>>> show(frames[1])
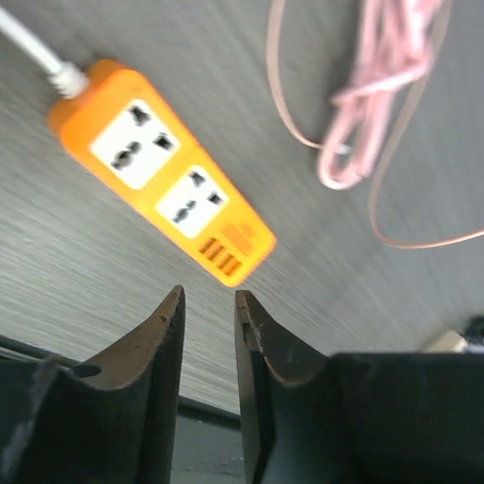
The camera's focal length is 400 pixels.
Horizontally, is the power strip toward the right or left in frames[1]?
left
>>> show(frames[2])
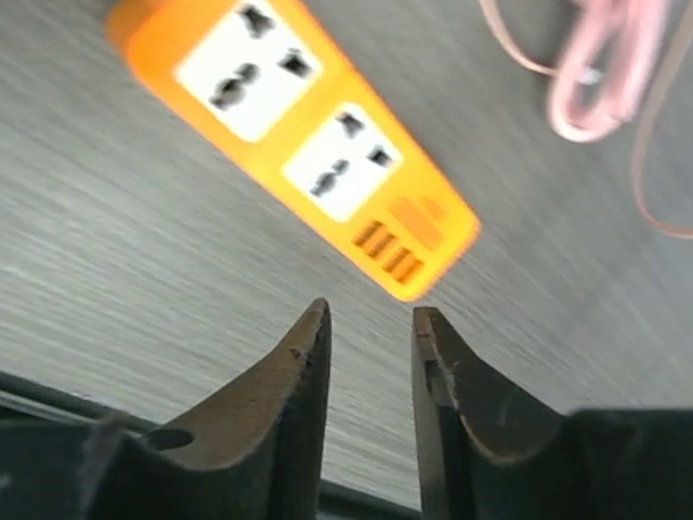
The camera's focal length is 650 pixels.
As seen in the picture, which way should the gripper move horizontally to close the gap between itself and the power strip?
left
